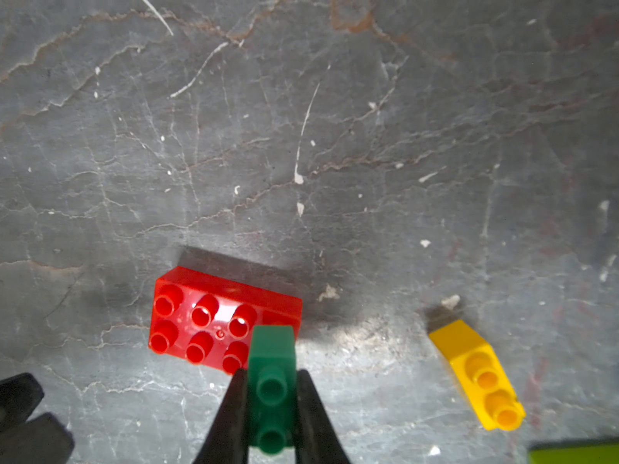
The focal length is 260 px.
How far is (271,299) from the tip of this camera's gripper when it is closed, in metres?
0.033

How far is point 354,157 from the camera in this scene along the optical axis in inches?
4.49

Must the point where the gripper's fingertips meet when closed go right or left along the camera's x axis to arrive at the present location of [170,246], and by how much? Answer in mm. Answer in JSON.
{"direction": "left", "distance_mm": 57}

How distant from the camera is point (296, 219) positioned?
11.8 centimetres

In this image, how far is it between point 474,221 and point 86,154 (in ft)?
0.586

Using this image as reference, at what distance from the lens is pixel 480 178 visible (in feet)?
0.379

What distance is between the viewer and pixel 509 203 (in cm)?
11.7

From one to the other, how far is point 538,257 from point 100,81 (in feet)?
0.669

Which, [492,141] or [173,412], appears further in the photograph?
[173,412]

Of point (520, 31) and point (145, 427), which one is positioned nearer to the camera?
point (520, 31)

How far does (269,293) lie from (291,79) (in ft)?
0.289

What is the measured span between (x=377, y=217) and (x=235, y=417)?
0.088m

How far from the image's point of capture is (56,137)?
0.368 ft

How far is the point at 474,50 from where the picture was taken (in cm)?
10.8

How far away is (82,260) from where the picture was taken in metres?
0.122

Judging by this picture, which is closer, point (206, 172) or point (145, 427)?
point (206, 172)

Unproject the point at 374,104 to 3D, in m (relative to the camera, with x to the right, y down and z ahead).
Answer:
(0.025, -0.049, 0.111)

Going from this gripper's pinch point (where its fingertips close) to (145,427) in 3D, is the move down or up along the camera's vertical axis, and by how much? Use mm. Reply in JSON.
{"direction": "down", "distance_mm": 53}

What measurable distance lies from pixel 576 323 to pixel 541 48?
0.341 ft

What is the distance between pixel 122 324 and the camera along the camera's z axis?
0.127 meters

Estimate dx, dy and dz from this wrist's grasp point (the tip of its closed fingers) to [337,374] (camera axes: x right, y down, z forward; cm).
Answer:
(2.4, 1.4, 3.5)

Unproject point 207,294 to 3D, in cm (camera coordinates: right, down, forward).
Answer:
(-4.5, 2.5, 10.9)

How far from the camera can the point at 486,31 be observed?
0.351 feet

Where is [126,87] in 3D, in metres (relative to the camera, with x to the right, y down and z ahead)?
(-0.083, -0.062, 0.109)

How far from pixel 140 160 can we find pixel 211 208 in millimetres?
40
